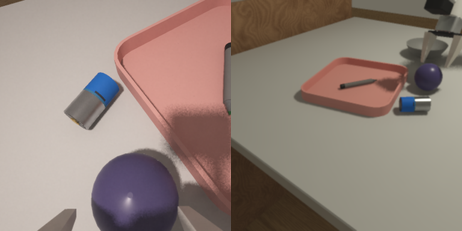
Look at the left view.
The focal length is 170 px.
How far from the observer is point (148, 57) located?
231 mm

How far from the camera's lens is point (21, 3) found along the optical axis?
0.354m

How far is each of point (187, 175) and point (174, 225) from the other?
0.045 meters

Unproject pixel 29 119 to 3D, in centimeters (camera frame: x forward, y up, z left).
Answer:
(22.4, -0.5, 10.8)

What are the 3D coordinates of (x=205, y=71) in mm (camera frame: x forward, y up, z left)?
(204, 55, -114)

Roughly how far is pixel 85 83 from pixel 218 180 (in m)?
0.191

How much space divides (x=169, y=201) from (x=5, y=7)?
45.1 centimetres

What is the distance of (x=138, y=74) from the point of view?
22.1cm

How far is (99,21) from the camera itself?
289mm

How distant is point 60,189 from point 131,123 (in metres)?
0.102

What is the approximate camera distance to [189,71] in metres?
0.209

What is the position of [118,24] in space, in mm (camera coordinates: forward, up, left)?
(277, 150, -5)

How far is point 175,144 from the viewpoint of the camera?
0.506ft

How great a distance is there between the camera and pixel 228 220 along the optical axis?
138 millimetres

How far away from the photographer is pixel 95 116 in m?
0.187

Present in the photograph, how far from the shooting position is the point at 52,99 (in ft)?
0.759
